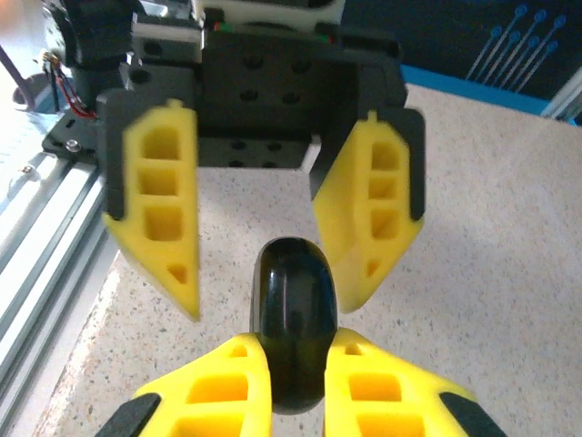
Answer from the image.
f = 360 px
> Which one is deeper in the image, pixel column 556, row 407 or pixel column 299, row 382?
pixel column 556, row 407
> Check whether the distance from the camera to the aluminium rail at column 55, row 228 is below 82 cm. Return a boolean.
true
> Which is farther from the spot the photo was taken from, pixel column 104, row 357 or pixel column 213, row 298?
pixel column 213, row 298
